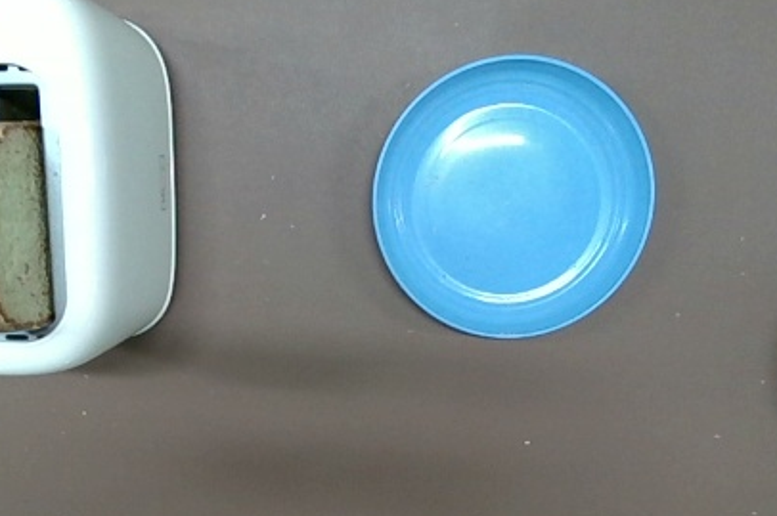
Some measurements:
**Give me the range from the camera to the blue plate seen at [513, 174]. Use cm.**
53.7

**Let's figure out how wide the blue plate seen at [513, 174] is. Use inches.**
7.7

